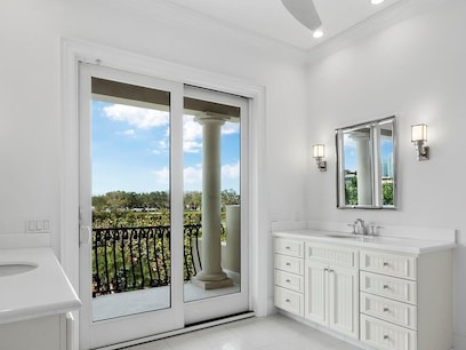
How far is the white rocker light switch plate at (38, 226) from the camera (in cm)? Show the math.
Opposite edges: (25, 226), (49, 225)
Real span: about 17.9 cm
Apparent span = sqrt((49 - 25)^2 + (226 - 225)^2) = 24 px
Focal length: about 340 px
Distance = focal length * real span / apparent span = 340 * 17.9 / 24 = 253.6 cm
